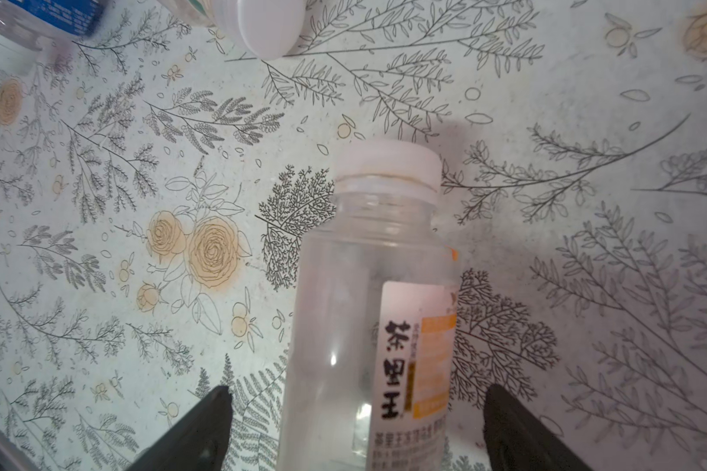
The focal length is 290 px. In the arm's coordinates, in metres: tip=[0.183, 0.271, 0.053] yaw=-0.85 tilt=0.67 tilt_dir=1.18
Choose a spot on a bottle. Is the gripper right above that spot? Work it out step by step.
Bottle: pixel (370, 355)
Going straight down, the gripper lands at: (355, 404)
Error right in the image ~ 0.009 m
Error up in the image ~ 0.018 m
Image right, in the arm's axes = (cos(yaw), sin(yaw)) = (cos(-0.85), sin(-0.85)) = (0.660, -0.751)
Image up, in the arm's axes = (-sin(yaw), cos(yaw)) = (0.751, 0.660)
Move = error right * image right + error up * image up = 0.009 * (0.660, -0.751) + 0.018 * (0.751, 0.660) = (0.019, 0.005) m
New position = tip + move = (0.183, 0.271) + (0.019, 0.005) = (0.202, 0.276) m
Length of the move = sqrt(0.019**2 + 0.005**2) = 0.01965 m
Lined up (within 0.02 m)? 0.01965 < 0.02, so yes
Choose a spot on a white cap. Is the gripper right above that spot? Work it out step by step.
White cap: pixel (396, 167)
Going straight down, the gripper lands at: (355, 404)
Error right in the image ~ 0.017 m
Error up in the image ~ 0.071 m
Image right, in the arm's axes = (cos(yaw), sin(yaw)) = (cos(-0.85), sin(-0.85)) = (0.660, -0.751)
Image up, in the arm's axes = (-sin(yaw), cos(yaw)) = (0.751, 0.660)
Move = error right * image right + error up * image up = 0.017 * (0.660, -0.751) + 0.071 * (0.751, 0.660) = (0.065, 0.034) m
New position = tip + move = (0.183, 0.271) + (0.065, 0.034) = (0.248, 0.305) m
Length of the move = sqrt(0.065**2 + 0.034**2) = 0.073 m
Lined up (within 0.02 m)? 0.073 >= 0.02, so no
